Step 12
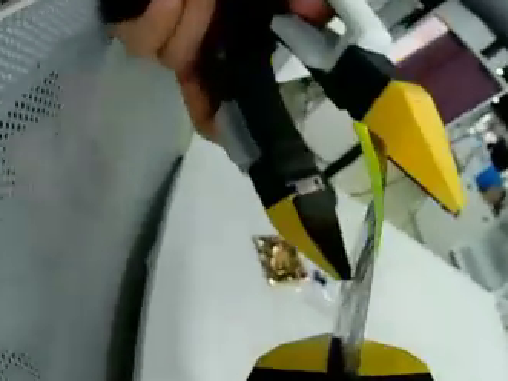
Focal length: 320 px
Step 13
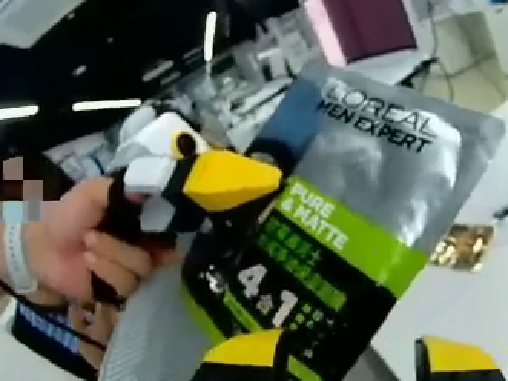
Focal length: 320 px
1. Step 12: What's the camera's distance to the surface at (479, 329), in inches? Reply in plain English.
The distance from the camera to the surface at (479, 329) is 26.5 inches.
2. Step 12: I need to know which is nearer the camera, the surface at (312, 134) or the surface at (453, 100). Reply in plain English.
In the depth comparison of the surface at (312, 134) and the surface at (453, 100), the closer one is the surface at (453, 100).
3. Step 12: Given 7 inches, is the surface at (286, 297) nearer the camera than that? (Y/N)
N
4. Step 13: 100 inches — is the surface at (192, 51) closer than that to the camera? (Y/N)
N
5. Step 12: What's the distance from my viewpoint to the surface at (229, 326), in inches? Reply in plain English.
The camera is separated from the surface at (229, 326) by 11.2 inches.
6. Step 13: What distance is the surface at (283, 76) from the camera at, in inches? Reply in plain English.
The surface at (283, 76) lies at roughly 54.6 inches from the camera.
